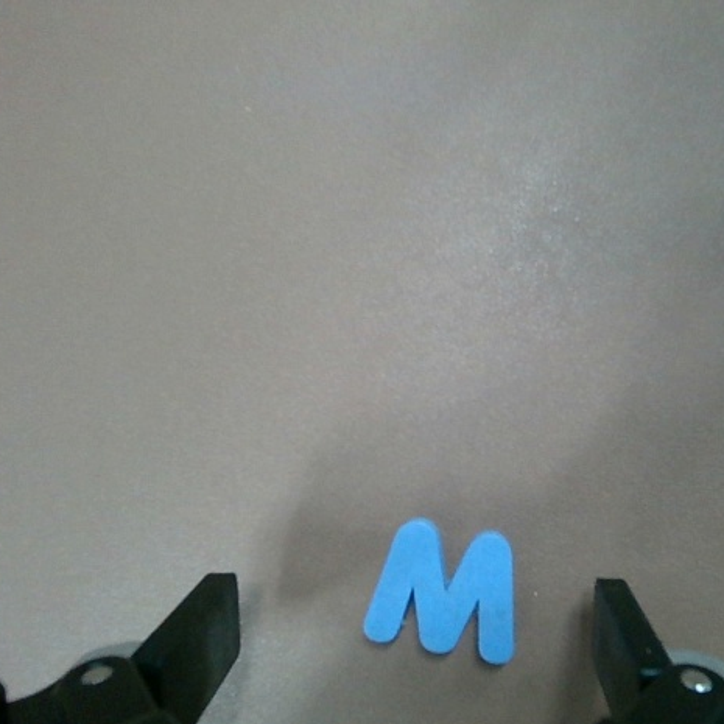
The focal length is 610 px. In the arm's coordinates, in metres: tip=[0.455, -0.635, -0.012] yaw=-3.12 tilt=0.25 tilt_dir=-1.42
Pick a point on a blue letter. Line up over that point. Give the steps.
Blue letter: at (413, 569)
Going straight down, the gripper lands at: (417, 608)
Offset right in the image ≈ 0.000 m
Offset up in the image ≈ 0.013 m
Image right, in the arm's axes = (cos(yaw), sin(yaw)) = (cos(-3.12), sin(-3.12)) = (-1.000, -0.022)
Image up, in the arm's axes = (-sin(yaw), cos(yaw)) = (0.022, -1.000)
Move = offset right * image right + offset up * image up = 0.000 * (-1.000, -0.022) + 0.013 * (0.022, -1.000) = (0.000, -0.013) m
Goal = tip + move = (0.455, -0.635) + (0.000, -0.013) = (0.455, -0.648) m
Distance to move = sqrt(0.000^2 + (-0.013)^2) = 0.013 m
Lined up to begin with (within 0.02 m)? 0.013 < 0.02, so yes
